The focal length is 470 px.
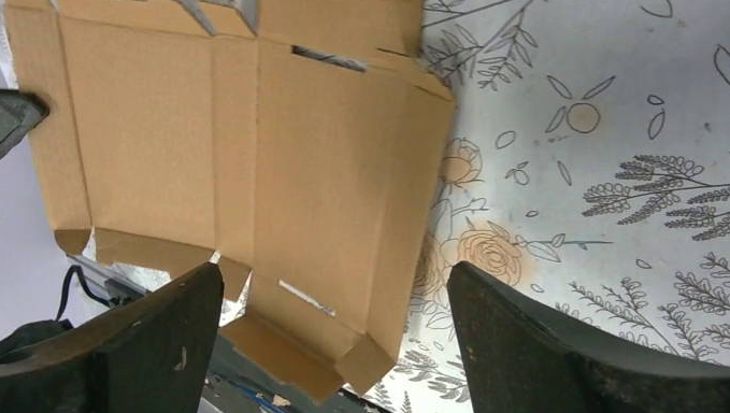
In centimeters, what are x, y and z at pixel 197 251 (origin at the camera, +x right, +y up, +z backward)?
(-10.4, -2.8, -28.1)

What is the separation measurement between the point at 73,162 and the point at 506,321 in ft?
0.837

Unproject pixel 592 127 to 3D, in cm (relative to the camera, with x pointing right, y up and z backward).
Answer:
(6.7, 2.3, -14.1)

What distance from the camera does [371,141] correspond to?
0.643 ft

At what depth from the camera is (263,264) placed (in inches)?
10.57

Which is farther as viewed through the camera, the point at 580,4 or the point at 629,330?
the point at 629,330

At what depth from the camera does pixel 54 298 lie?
728 millimetres

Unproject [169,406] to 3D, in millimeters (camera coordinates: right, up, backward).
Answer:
(-43, -44, -99)

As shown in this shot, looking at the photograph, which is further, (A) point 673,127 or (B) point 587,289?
(B) point 587,289

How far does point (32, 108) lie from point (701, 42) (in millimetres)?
280

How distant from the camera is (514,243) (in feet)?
0.570

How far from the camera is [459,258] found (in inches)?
7.60

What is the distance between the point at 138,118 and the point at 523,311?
0.221m

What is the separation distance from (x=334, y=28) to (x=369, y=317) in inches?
5.33

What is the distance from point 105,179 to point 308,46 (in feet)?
0.493

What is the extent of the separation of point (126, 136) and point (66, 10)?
0.066 metres

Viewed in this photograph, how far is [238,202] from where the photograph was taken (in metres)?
0.260

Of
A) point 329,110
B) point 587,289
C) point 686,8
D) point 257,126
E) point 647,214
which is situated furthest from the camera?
point 257,126

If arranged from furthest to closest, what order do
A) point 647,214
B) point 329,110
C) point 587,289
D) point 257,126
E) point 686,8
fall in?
point 257,126
point 329,110
point 587,289
point 647,214
point 686,8

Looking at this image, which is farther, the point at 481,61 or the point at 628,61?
the point at 481,61

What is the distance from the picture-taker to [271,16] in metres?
0.203

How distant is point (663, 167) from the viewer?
0.437ft

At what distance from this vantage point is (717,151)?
0.124 metres
